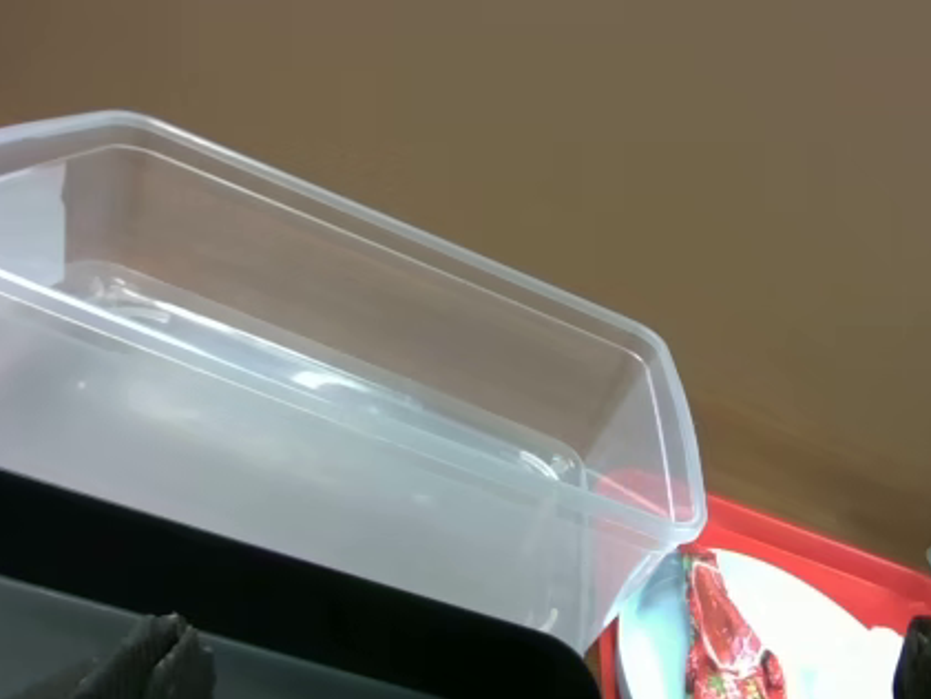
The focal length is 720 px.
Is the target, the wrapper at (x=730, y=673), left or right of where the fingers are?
right
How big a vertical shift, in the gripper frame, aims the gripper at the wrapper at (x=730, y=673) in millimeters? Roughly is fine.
down: 189
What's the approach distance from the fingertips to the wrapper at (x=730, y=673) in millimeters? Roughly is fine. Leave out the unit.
173
